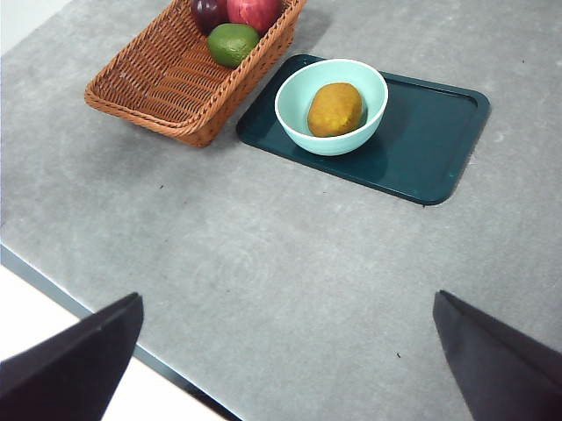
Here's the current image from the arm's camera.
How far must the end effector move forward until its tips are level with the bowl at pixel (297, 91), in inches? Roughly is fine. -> 14 inches
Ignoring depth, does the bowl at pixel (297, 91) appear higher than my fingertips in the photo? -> yes
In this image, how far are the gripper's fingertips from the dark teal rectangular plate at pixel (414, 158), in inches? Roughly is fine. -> 14 inches
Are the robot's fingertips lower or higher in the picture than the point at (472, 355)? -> higher
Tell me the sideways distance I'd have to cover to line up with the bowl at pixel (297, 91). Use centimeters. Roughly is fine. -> right by 1 centimeter
